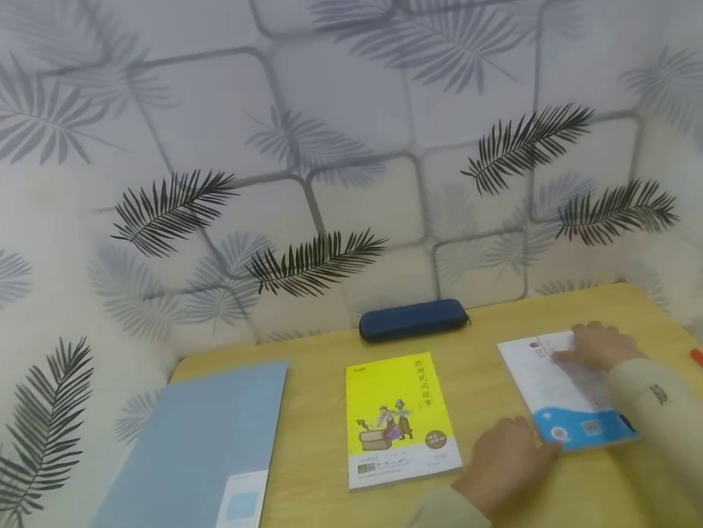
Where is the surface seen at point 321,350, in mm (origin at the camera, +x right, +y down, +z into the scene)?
(-59, 195, 809)

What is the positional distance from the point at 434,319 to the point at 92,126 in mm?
660

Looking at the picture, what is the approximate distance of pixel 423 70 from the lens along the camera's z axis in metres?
0.574

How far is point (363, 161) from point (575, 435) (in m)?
0.566

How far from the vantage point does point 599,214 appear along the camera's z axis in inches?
27.74

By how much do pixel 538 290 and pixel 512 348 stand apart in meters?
0.194

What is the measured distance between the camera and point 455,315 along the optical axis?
77.4cm

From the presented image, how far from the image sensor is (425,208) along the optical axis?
70.8cm

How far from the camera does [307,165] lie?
655 millimetres

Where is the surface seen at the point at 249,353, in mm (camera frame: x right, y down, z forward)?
(-215, 212, 866)

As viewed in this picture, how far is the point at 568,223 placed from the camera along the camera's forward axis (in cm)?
71.7

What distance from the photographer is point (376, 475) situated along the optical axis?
559 mm

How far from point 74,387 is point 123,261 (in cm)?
23.4

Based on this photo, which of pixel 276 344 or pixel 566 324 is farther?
pixel 276 344

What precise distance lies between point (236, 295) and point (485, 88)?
606 mm

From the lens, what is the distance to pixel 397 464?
22.31 inches

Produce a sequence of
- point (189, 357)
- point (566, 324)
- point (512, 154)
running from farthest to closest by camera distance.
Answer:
point (189, 357), point (566, 324), point (512, 154)

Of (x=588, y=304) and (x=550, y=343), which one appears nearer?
(x=550, y=343)

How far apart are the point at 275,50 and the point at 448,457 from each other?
0.682 metres

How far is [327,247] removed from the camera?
75.2 cm

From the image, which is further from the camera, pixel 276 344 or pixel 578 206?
pixel 276 344

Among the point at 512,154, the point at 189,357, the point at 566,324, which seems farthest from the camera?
the point at 189,357

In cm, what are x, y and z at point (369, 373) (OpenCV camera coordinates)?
(3.5, 22.3, 72.2)
